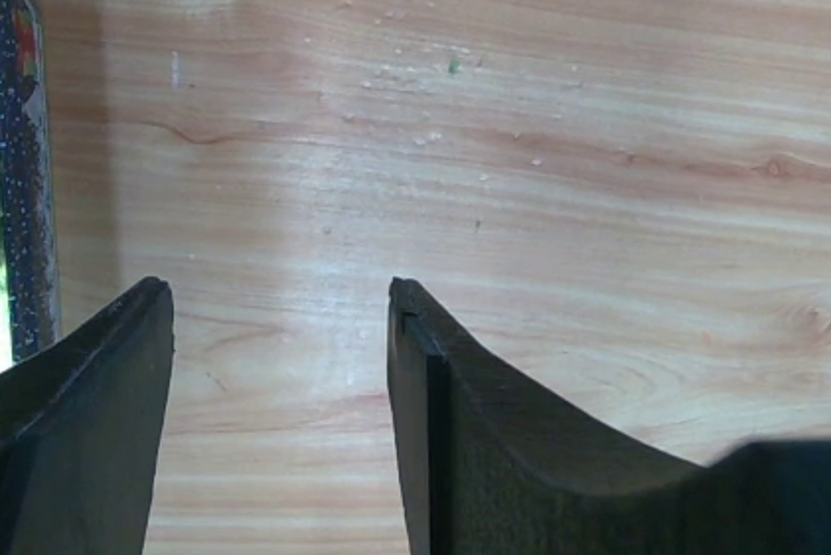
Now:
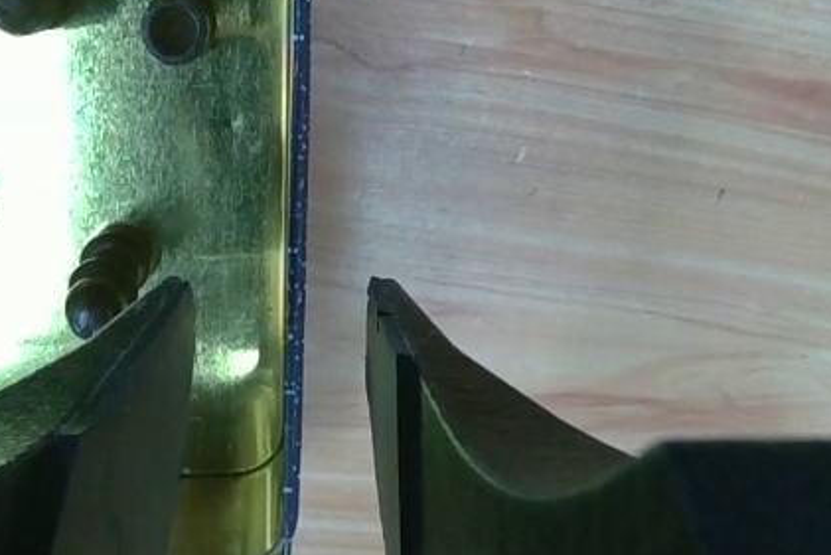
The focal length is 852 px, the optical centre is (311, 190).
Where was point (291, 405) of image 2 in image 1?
hidden
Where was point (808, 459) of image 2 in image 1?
on the gripper
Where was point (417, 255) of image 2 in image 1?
[243, 287]
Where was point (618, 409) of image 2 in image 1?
hidden
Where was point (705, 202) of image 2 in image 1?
[466, 232]
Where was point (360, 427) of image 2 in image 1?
[214, 433]
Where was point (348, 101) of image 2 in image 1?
[177, 168]
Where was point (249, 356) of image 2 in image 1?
hidden
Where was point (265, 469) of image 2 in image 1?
hidden
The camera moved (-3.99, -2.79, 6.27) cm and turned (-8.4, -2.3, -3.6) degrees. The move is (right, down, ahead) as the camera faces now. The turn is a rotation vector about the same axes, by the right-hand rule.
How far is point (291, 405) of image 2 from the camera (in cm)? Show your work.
Same point in image 1: hidden, so can't triangulate
Depth by eye ≈ 21.0 cm
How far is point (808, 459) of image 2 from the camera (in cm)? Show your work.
Same point in image 1: it moves with the camera, so can't triangulate
Depth by eye ≈ 3.3 cm
